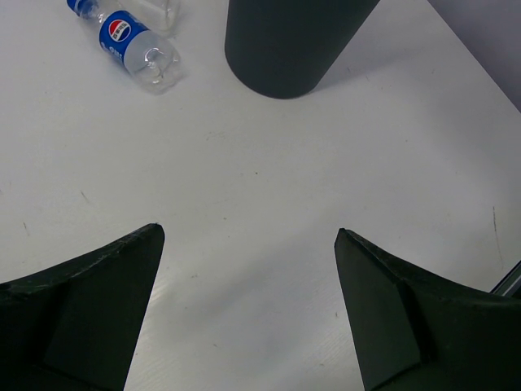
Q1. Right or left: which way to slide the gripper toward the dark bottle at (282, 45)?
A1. Right

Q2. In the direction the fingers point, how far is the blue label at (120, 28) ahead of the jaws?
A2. Roughly 12.3 in

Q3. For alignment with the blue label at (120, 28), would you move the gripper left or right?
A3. Left

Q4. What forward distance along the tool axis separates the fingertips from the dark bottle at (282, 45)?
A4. Roughly 11.5 in

